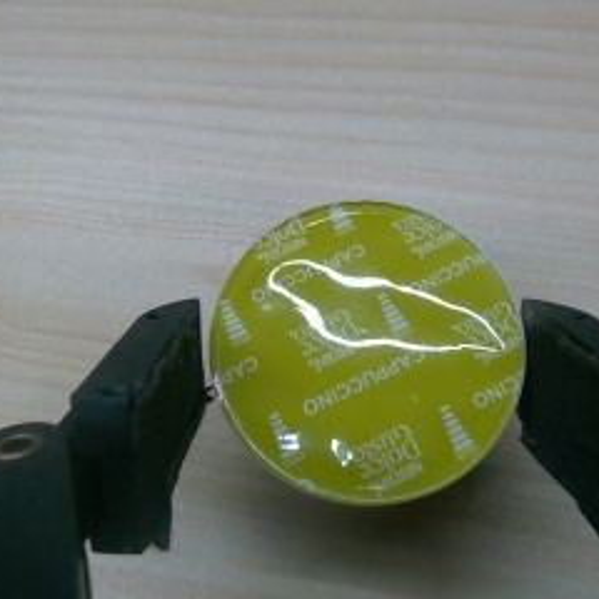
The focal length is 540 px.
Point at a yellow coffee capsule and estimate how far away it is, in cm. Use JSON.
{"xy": [368, 338], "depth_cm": 8.0}
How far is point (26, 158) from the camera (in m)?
0.15
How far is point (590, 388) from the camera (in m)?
0.07
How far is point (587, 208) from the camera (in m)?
0.13
